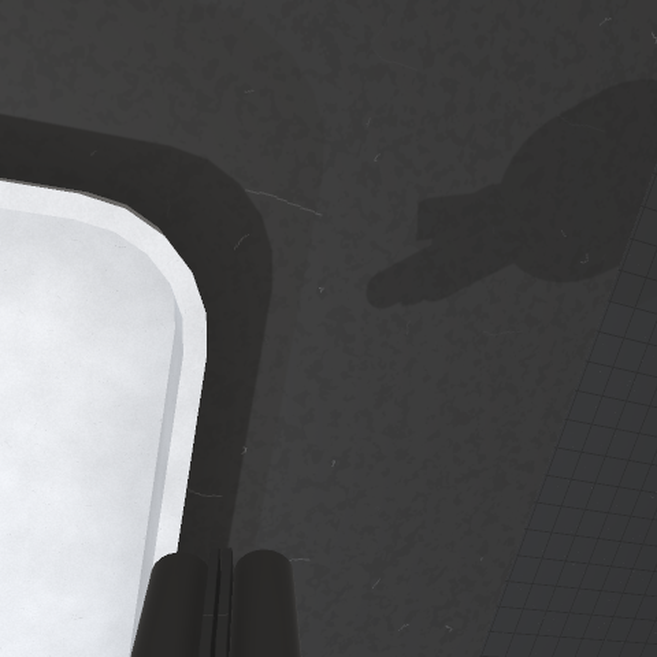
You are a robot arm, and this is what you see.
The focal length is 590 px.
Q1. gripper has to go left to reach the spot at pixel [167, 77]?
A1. yes

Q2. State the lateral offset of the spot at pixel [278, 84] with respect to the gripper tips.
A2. right 1.7 cm

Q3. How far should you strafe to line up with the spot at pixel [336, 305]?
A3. right 4.1 cm

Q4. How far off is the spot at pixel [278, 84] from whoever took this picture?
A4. 22.2 cm

